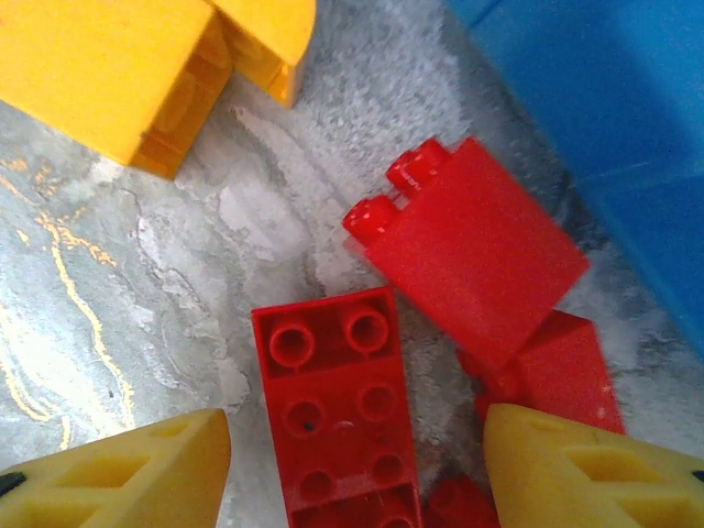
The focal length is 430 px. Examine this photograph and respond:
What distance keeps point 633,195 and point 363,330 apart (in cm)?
6.5

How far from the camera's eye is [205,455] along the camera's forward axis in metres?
0.080

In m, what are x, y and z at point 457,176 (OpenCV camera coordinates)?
(0.020, -0.017, 0.083)

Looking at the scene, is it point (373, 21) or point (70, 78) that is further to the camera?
point (373, 21)

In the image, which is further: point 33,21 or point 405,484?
point 405,484

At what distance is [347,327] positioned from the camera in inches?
3.56

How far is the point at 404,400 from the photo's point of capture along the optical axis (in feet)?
0.315

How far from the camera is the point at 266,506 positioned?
4.56 inches

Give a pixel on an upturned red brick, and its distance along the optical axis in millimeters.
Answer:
[341, 424], 94 millimeters

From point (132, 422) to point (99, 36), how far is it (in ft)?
0.286

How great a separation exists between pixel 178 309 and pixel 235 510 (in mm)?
57

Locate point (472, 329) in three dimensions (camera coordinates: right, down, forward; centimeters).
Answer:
(2.4, 1.3, 8.7)

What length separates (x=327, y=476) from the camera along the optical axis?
9.5cm

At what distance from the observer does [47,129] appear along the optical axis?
0.321 feet

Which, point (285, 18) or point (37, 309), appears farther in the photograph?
point (37, 309)

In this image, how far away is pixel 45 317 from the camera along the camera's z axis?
0.102 m

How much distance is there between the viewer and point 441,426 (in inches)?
4.82
